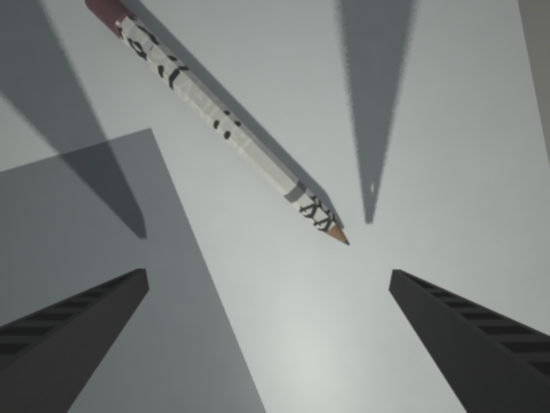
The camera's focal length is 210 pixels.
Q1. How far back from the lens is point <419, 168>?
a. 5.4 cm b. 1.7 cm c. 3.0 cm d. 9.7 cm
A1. d

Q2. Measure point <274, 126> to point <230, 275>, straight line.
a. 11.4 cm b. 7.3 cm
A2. b

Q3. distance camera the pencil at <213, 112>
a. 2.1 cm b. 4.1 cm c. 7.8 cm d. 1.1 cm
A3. c

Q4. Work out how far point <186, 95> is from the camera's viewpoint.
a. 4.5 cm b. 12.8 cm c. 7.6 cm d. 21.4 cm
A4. c

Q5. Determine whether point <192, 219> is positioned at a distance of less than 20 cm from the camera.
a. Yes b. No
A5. a

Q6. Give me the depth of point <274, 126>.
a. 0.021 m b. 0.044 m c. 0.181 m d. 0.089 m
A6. d

